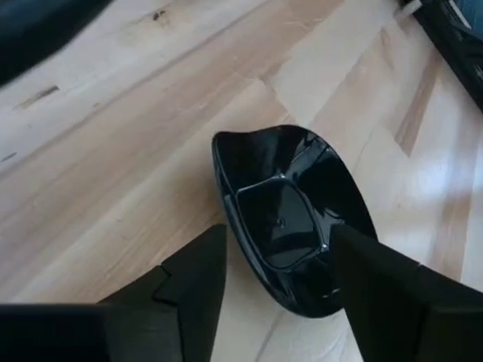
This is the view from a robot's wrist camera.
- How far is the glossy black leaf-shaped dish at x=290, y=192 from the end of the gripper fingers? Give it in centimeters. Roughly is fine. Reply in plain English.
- 6 cm away.
